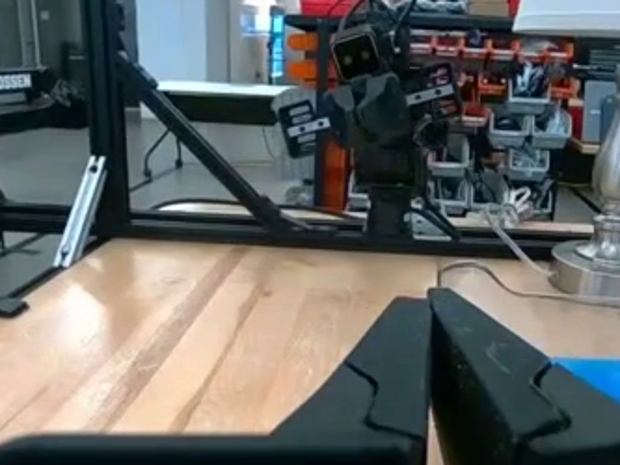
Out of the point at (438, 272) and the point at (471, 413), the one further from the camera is the point at (438, 272).
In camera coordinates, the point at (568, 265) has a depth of 65 cm.
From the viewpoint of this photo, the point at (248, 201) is 80 cm away.
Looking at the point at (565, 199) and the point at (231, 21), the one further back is the point at (231, 21).
